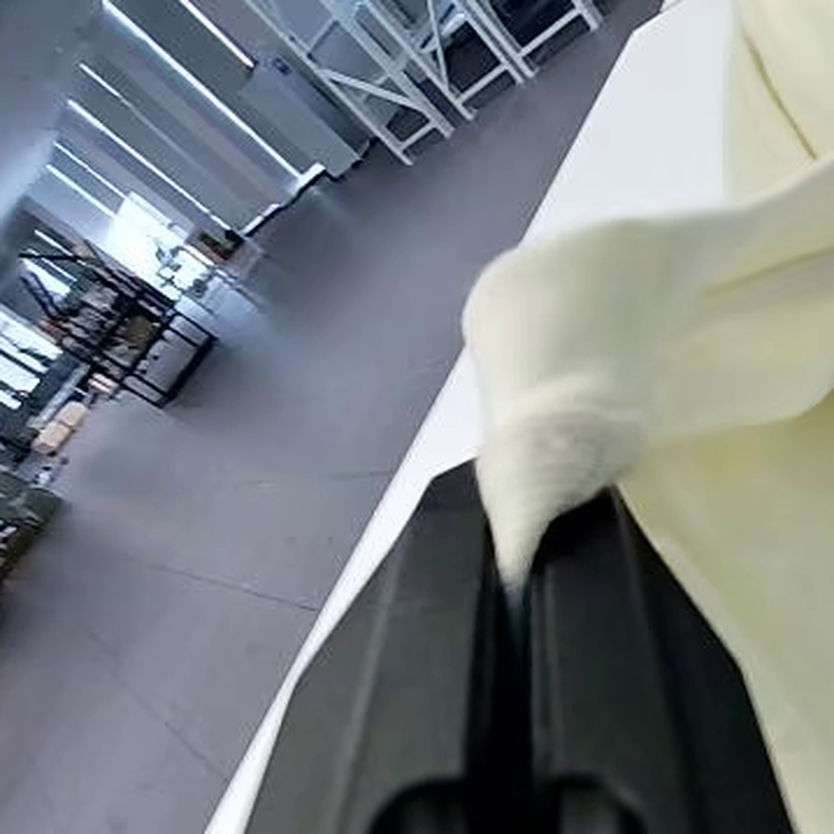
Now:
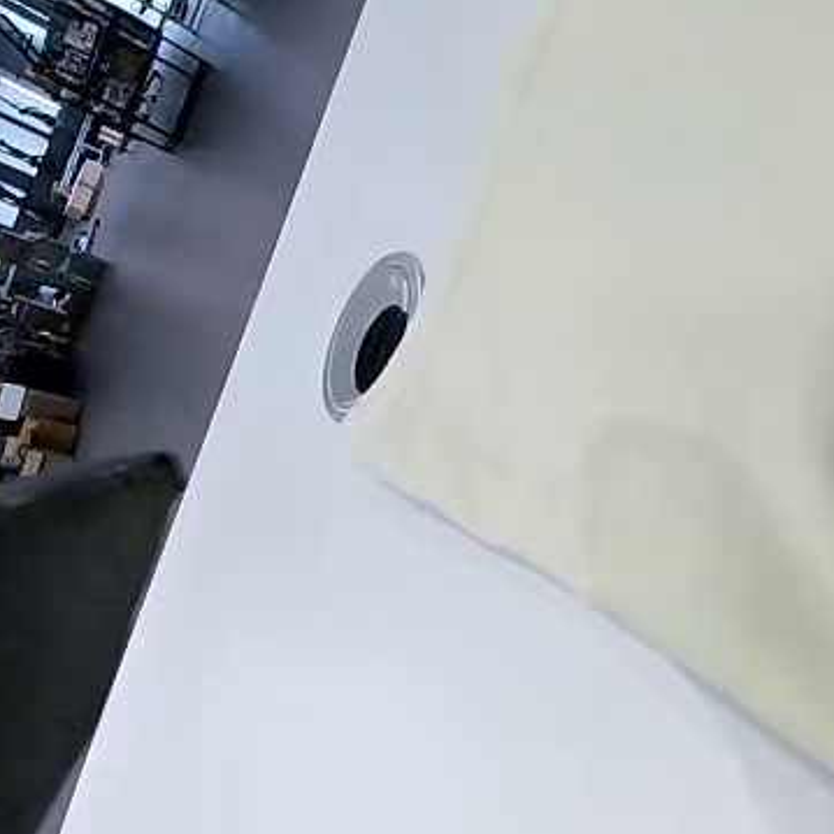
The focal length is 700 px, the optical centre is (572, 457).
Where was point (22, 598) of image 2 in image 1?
on the gripper
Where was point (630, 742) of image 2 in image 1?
out of view
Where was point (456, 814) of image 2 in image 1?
out of view
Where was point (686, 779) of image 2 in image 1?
out of view
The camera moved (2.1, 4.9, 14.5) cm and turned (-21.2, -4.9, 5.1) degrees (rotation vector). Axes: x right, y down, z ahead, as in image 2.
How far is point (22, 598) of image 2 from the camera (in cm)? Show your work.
Same point in image 1: it moves with the camera, so can't triangulate
Depth by eye ≈ 6.5 cm
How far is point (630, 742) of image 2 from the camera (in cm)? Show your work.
Same point in image 1: out of view, so can't triangulate
Depth by eye ≈ 11.7 cm
